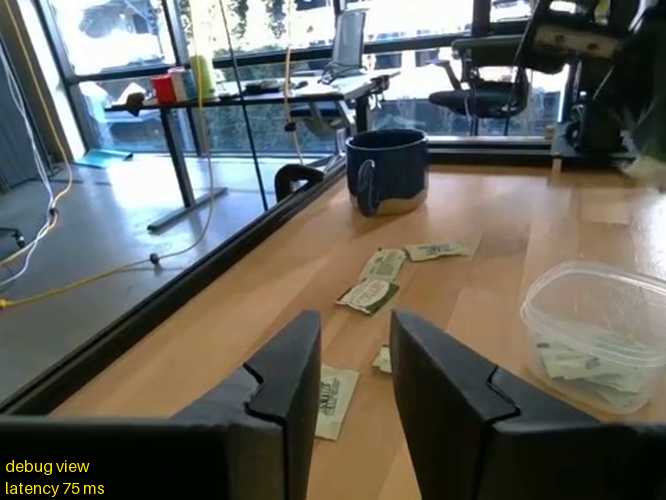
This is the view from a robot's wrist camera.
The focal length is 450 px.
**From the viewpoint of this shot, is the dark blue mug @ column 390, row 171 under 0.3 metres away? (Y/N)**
N

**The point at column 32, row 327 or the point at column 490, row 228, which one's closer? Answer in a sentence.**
The point at column 490, row 228 and the point at column 32, row 327 differ in depth, and the closer of them is the point at column 490, row 228.

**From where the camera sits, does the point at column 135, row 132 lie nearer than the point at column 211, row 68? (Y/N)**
N

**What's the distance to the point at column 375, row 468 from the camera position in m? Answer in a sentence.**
The depth of the point at column 375, row 468 is 0.25 metres.

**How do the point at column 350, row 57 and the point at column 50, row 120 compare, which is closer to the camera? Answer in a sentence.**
Between the point at column 350, row 57 and the point at column 50, row 120, the one more in the foreground is the point at column 350, row 57.

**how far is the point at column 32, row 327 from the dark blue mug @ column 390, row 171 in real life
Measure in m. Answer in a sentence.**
The dark blue mug @ column 390, row 171 and the point at column 32, row 327 sit about 2.15 metres from each other.

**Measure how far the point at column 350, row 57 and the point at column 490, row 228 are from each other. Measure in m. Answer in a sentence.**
The distance from the point at column 350, row 57 to the point at column 490, row 228 is 2.37 metres.

